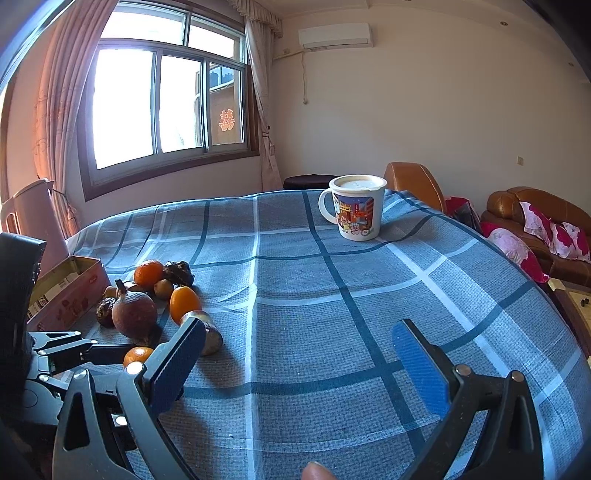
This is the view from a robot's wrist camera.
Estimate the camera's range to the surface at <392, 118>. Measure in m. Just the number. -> 1.85
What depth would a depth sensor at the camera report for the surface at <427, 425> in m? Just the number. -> 0.10
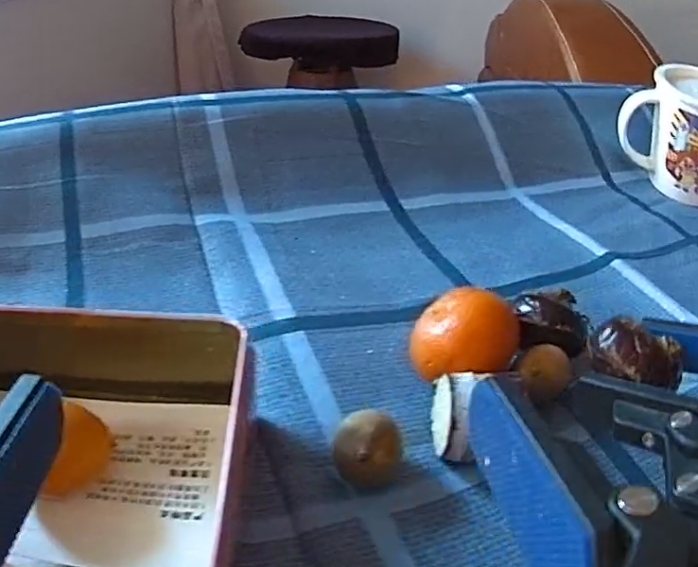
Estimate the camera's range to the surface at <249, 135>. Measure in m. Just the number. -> 0.38
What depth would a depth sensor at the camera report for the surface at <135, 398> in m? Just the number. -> 0.23
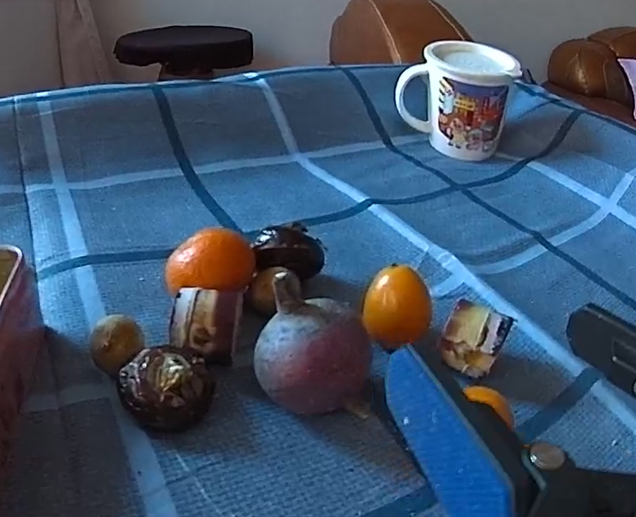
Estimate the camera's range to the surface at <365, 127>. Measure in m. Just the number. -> 0.50
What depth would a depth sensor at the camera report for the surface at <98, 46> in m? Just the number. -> 2.12
